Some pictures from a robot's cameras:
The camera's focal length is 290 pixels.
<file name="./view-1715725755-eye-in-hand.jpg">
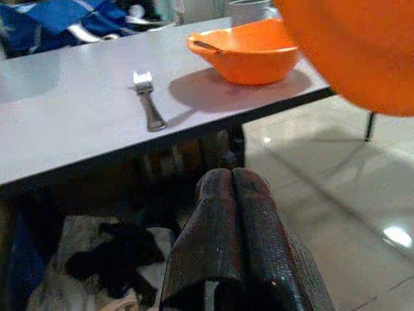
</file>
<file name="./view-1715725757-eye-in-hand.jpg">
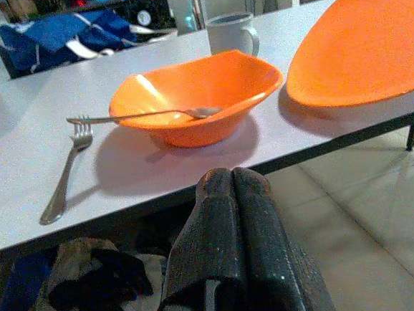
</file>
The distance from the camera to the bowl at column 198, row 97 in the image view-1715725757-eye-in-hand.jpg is 373 mm.
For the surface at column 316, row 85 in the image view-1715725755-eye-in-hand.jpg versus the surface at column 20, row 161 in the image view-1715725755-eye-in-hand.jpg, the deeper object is the surface at column 316, row 85 in the image view-1715725755-eye-in-hand.jpg.
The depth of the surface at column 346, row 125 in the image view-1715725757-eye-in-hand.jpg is 292 mm.
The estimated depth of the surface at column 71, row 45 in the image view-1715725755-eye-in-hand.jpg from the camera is 905 mm.
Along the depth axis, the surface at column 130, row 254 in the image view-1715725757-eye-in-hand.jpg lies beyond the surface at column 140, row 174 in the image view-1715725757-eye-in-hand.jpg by 487 mm.
